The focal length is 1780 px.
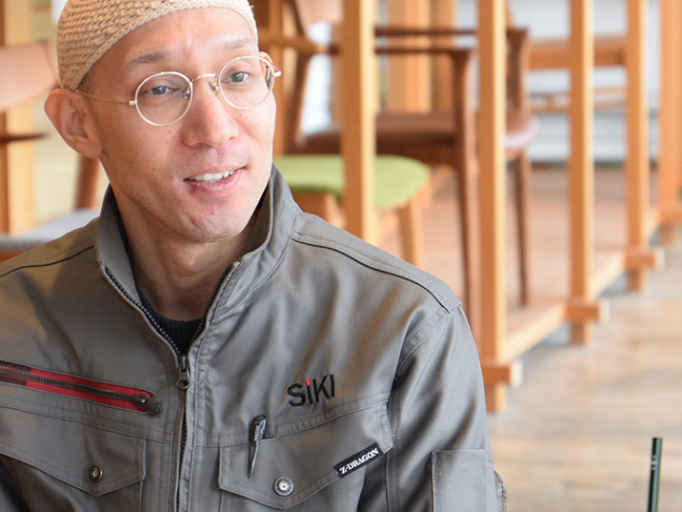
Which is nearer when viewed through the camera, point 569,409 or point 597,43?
point 569,409

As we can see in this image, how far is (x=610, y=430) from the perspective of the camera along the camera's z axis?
193 inches

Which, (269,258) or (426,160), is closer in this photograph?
(269,258)

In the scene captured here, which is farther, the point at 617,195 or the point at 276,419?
the point at 617,195

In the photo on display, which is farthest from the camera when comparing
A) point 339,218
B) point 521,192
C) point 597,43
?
point 597,43

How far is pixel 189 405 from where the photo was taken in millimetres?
1717

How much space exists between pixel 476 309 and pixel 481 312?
0.19ft

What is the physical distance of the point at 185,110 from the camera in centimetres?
185

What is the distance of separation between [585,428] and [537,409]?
224 millimetres

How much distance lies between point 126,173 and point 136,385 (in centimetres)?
24

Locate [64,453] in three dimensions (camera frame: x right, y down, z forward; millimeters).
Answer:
(-272, 194, 1737)

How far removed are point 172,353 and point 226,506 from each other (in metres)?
0.16

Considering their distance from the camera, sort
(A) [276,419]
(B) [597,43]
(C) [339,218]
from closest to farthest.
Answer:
(A) [276,419], (C) [339,218], (B) [597,43]

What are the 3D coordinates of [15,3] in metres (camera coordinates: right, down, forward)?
(-0.83, -0.64, 4.48)

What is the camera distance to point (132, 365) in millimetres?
1752

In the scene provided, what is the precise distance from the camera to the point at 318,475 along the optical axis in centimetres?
171

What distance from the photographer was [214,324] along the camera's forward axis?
1.73m

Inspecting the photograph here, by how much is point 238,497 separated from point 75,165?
3.16 meters

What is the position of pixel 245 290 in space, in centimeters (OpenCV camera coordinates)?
(-9, 3, 175)

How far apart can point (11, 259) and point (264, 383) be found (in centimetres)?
35

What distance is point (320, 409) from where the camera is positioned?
1725mm

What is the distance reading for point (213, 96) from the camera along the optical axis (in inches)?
73.4

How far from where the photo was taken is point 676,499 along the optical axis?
14.2 ft
